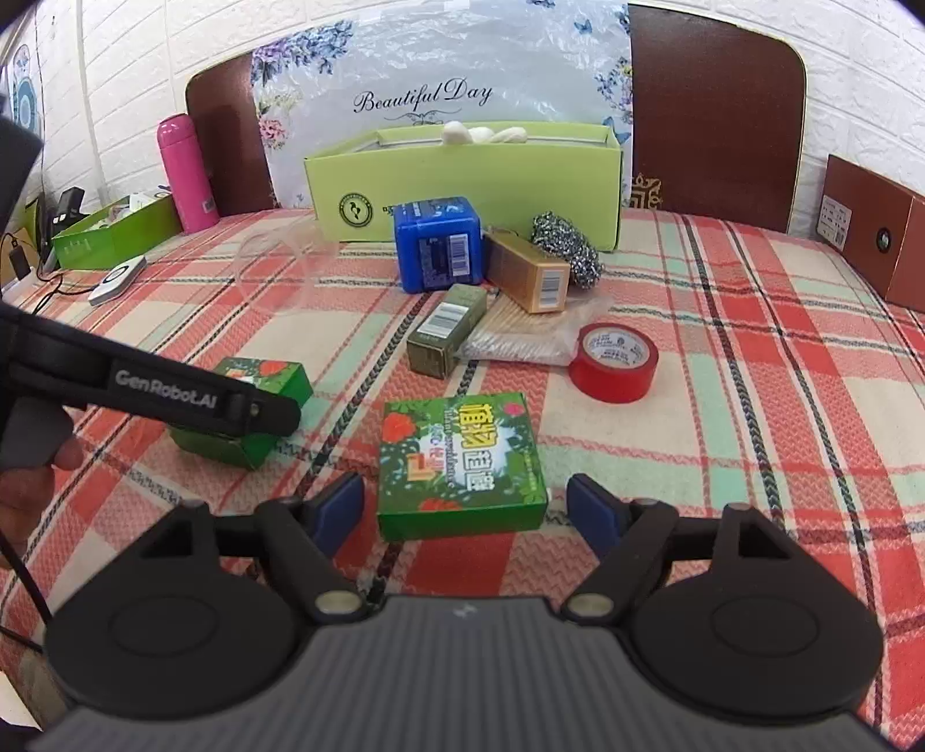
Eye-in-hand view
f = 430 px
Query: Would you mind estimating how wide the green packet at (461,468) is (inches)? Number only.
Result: 2.2
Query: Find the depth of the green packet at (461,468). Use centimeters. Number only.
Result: 14.7
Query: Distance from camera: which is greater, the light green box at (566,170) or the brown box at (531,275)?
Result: light green box
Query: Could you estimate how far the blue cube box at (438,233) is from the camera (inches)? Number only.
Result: 11.0
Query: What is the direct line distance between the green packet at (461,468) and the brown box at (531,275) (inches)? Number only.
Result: 5.7
